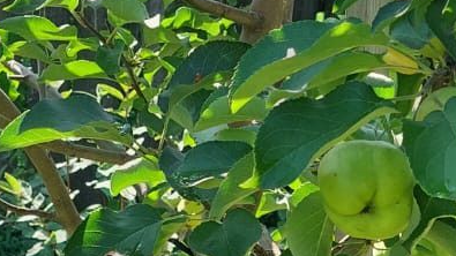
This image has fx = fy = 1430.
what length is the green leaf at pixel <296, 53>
roughly 8.1 centimetres
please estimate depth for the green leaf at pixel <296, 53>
roughly 78.4 centimetres
